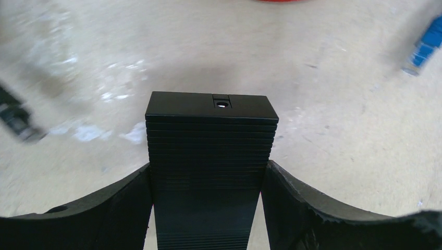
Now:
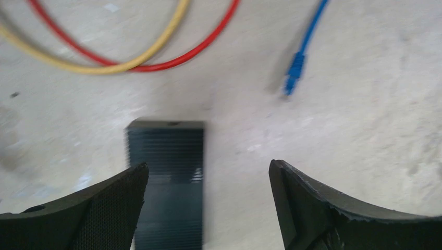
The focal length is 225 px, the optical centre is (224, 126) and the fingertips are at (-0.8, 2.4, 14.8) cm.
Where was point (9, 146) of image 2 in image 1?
[56, 62]
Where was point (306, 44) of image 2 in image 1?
out of view
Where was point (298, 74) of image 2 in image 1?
[436, 42]
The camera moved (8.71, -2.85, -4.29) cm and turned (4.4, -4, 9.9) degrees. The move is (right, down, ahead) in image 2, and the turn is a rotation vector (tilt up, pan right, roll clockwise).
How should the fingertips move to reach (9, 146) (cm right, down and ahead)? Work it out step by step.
Same point in image 1: (56, 62)
Lens distortion: small
Corrected for the turn = (56, 62) rotated by (-4.4, 4, -9.9) degrees = (75, 109)
Parallax in x = 75 − 9 = 66 px
Pixels from centre = 75 − 224 = -149 px
Depth = (focal length × move right − pixels from centre × move ahead) / parallax = (225 × 8.71 − (-149) × (-4.29)) / 66 = (1959.75 − 639.21) / 66 = 1320.54 / 66 = 20.0 cm
Right of the camera ≈ -19.4 cm
Down from the camera ≈ 1.7 cm
Offset = (right, down, depth) − fingertips = (-19.4, 1.7, 20.0) − (-0.8, 2.4, 14.8) = (-18.6, -0.7, 5.2) cm
Between the fingers? no
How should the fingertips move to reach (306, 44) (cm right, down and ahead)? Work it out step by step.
Same point in image 1: out of view, so can't triangulate
Depth ≈ 20.2 cm
Right of the camera ≈ 7.5 cm
Down from the camera ≈ -7.5 cm
Offset = (right, down, depth) − fingertips = (7.5, -7.5, 20.2) − (-0.8, 2.4, 14.8) = (8.3, -9.9, 5.4) cm
Between the fingers? no
